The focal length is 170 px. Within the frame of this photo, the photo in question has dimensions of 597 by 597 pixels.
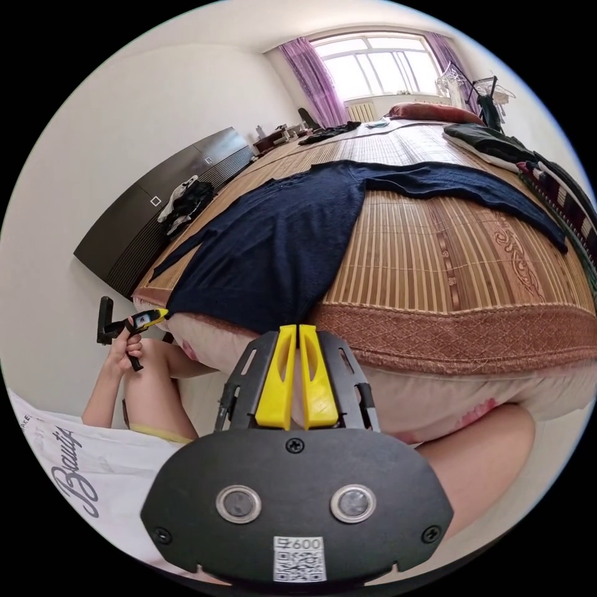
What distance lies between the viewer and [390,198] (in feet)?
1.068

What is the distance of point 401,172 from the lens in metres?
0.330

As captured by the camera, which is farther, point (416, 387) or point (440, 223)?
point (440, 223)

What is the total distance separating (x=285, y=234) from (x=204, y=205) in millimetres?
1152

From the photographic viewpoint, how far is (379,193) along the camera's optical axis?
0.351 m

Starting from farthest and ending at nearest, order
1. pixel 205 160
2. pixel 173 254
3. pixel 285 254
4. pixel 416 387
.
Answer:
pixel 205 160
pixel 173 254
pixel 285 254
pixel 416 387

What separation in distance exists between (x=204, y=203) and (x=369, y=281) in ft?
4.587

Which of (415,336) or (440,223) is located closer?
(415,336)

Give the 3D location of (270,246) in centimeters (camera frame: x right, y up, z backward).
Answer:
(-6.7, 13.8, -39.1)

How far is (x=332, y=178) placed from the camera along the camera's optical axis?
1.588 feet

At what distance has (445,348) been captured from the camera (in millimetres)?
151

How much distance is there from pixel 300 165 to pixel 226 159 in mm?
1741

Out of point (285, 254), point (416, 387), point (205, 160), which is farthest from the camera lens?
point (205, 160)

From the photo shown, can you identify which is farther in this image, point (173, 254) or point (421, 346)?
point (173, 254)

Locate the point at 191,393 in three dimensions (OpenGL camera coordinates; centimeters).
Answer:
(-83.2, -67.4, -110.4)

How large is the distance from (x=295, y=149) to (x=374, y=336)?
5.139 ft

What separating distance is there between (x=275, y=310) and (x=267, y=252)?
0.166m

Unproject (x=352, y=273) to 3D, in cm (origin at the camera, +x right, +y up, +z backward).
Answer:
(8.3, 5.0, -26.0)

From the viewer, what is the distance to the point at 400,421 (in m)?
0.168

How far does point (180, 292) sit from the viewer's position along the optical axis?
465mm

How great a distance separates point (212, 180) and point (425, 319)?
7.573 ft

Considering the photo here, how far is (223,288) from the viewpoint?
0.382m

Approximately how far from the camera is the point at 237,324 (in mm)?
318
